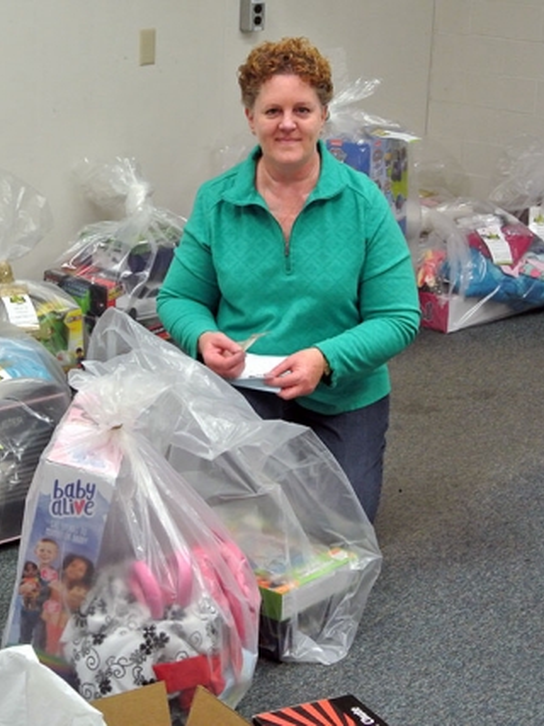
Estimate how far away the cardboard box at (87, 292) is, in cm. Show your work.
Edges: (44, 273), (116, 305)
Physical size: about 21.0 cm
Apparent size = sqrt((116 - 44)^2 + (305 - 273)^2) = 79 px
Focal length: about 1260 px
Distance from the camera = focal length * physical size / apparent size = 1260 * 21.0 / 79 = 334.9 cm
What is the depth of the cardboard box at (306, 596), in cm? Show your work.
Edges: (330, 548), (329, 663)
Physical size: about 20.4 cm
Apparent size = sqrt((330 - 329)^2 + (663 - 548)^2) = 115 px
Distance from the camera = focal length * physical size / apparent size = 1260 * 20.4 / 115 = 223.5 cm
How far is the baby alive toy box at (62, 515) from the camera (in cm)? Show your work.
Edges: (88, 416), (32, 646)
Physical size: about 38.3 cm
Apparent size = sqrt((88 - 32)^2 + (646 - 416)^2) = 237 px
Distance from the camera = focal length * physical size / apparent size = 1260 * 38.3 / 237 = 203.6 cm
